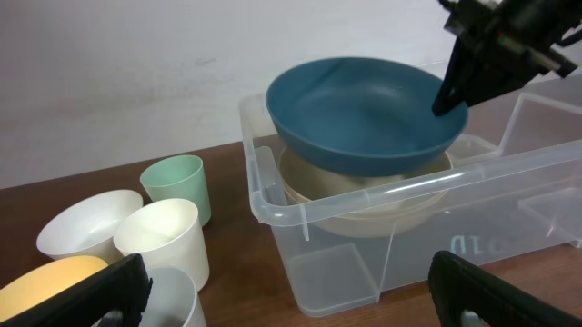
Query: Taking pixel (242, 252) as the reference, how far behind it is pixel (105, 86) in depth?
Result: I'd say 19.5 cm.
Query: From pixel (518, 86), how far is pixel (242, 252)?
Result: Close to 33.0 cm.
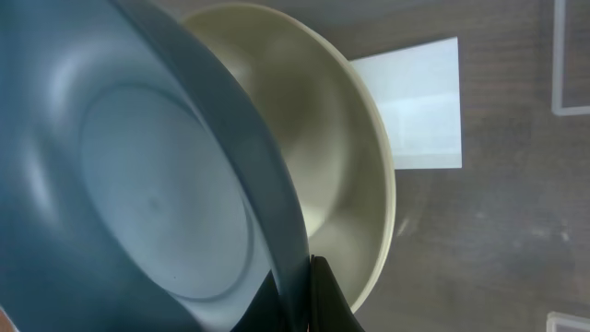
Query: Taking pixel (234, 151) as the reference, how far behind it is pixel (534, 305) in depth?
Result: I'd say 9.1 cm.
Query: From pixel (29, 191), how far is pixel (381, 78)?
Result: Close to 20.5 cm.
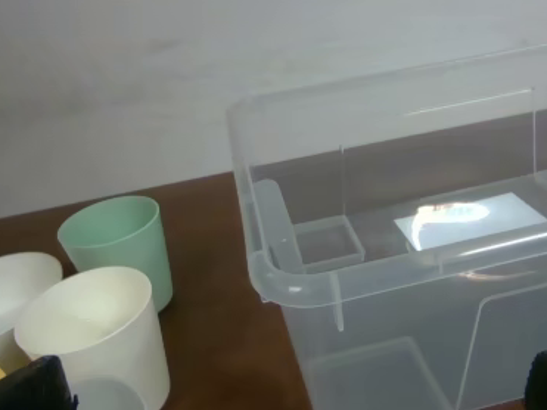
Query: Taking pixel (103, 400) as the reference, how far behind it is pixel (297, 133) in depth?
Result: I'd say 18.6 cm.
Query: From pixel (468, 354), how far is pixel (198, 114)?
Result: Close to 46.3 cm.
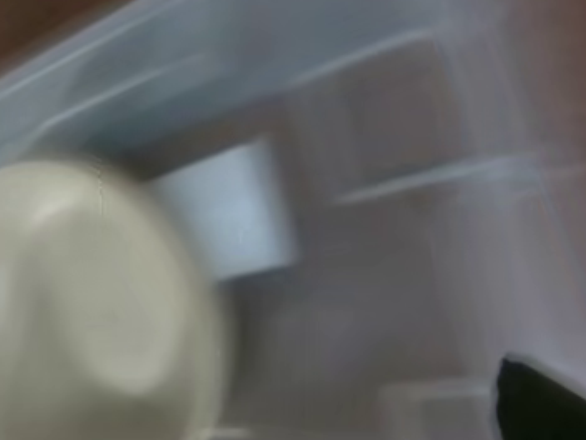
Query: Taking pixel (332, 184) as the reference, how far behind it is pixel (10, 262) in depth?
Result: I'd say 5.1 cm.
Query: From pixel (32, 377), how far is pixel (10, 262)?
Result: Close to 8.2 cm.
